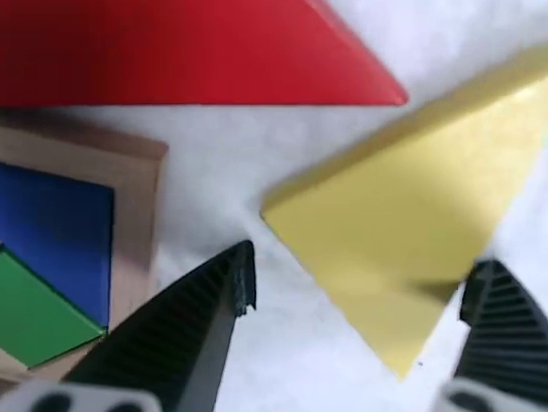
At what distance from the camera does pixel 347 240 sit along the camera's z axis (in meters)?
0.107

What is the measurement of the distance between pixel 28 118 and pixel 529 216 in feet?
0.375

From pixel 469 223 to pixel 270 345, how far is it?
7.3 centimetres

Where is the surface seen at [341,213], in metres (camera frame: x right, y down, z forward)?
(0.015, 0.002, 0.102)

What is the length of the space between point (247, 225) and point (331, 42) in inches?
2.09

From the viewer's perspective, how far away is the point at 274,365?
14.9cm

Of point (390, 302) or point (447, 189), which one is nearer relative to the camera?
point (447, 189)

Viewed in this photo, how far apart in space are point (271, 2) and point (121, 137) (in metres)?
0.046

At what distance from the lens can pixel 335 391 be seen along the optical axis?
154 millimetres

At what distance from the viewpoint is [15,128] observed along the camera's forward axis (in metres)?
0.094

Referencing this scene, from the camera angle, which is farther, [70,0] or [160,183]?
[160,183]

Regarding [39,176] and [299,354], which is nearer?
[39,176]

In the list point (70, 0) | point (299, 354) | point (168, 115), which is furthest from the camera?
point (299, 354)

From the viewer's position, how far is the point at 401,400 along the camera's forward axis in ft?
0.506

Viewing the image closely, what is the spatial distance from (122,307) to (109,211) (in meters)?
0.035

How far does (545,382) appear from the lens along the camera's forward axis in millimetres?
80

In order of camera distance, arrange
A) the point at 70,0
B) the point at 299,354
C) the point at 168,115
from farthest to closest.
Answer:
1. the point at 299,354
2. the point at 168,115
3. the point at 70,0

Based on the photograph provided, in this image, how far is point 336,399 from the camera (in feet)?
0.516

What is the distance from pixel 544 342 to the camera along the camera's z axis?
8.8 cm

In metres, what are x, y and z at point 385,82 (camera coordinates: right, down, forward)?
(0.020, -0.022, 0.082)

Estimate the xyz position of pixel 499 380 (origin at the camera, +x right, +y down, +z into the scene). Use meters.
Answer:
(0.040, 0.031, 0.082)

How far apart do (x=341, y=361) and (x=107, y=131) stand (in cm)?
9.8

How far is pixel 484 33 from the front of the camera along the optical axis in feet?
0.275
